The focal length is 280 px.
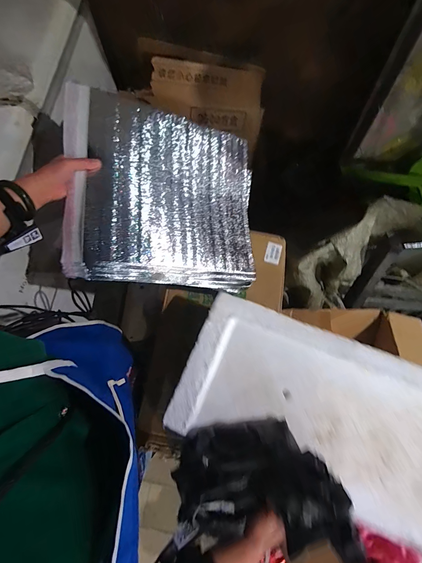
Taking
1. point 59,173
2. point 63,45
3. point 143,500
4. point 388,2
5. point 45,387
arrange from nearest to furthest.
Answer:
point 45,387
point 59,173
point 63,45
point 388,2
point 143,500

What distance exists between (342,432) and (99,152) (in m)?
0.71

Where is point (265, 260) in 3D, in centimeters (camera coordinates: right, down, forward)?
(14.8, -5.7, 76.2)

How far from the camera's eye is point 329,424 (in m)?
0.52

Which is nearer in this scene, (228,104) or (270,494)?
(270,494)

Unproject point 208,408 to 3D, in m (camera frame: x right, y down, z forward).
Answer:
(-0.005, 0.240, 0.529)

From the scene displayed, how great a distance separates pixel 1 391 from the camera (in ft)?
0.75

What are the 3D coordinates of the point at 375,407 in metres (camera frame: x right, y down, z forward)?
(0.307, 0.236, 0.523)

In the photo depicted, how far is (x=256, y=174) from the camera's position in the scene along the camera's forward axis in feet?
4.65

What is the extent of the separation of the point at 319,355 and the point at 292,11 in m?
1.20

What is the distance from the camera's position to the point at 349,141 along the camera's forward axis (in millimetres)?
1237

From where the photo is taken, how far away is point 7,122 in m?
0.65

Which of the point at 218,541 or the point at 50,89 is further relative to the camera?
the point at 50,89

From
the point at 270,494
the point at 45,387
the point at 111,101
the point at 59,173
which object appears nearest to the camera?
the point at 45,387

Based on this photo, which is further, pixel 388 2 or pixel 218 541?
pixel 388 2

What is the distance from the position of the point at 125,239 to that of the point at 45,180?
176 mm

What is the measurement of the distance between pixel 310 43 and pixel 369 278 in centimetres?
94.5

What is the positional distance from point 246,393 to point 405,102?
1056 mm

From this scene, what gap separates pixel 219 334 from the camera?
58.5 centimetres

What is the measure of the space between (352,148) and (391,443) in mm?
1185

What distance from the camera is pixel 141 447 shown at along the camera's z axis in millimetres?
634

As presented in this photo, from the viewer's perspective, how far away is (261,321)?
0.59m

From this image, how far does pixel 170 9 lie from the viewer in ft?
3.45
